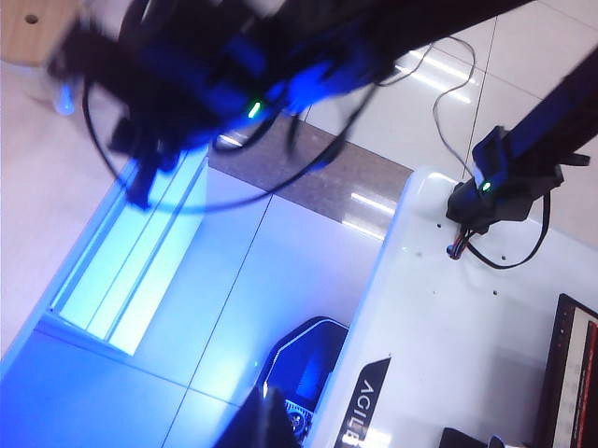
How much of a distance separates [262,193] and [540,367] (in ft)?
3.161

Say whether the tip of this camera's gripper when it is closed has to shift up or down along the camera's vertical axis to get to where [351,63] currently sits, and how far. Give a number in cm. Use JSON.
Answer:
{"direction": "up", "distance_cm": 13.7}

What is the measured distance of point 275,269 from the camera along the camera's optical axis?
1255 millimetres

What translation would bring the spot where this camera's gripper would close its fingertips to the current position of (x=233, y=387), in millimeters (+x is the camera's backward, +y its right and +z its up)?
(-1018, -184, -388)

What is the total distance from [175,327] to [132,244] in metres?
0.576

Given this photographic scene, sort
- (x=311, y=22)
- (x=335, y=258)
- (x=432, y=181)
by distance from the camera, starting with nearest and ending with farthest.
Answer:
(x=311, y=22) < (x=432, y=181) < (x=335, y=258)

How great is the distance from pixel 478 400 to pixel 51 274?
1.524ft

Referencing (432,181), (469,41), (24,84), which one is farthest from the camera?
(469,41)

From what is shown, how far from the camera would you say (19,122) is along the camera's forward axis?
46.0 centimetres

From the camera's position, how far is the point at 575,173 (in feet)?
5.414

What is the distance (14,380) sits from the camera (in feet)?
3.293

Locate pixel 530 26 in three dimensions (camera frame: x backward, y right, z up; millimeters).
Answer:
(-1938, 1016, 906)

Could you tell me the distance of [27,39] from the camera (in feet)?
1.340

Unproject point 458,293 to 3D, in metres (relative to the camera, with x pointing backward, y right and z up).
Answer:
(-0.509, 0.181, -0.082)

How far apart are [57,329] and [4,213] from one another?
0.761 metres

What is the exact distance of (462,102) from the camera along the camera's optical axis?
1681 millimetres

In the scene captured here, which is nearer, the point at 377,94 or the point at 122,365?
the point at 122,365

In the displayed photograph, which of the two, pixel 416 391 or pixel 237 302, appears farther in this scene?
pixel 237 302

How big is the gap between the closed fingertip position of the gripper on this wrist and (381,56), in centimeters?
22.0

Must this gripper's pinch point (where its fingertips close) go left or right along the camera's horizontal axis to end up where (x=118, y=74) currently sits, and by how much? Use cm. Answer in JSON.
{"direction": "left", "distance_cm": 12.5}

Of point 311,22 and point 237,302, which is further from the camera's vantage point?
point 237,302

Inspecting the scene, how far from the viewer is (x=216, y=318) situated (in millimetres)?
1165

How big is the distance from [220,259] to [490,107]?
4.019 ft

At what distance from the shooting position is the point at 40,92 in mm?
456

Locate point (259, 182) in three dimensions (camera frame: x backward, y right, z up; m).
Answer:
(-1.345, -0.152, 0.136)

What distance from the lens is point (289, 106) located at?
0.965ft

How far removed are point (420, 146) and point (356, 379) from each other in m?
1.255
